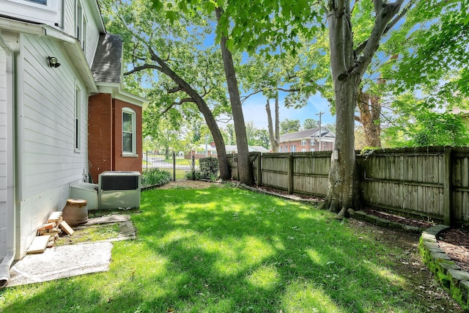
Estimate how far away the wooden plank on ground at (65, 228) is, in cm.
420.7
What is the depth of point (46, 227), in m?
3.809
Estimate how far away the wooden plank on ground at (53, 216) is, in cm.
418.8
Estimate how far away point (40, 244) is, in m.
3.407
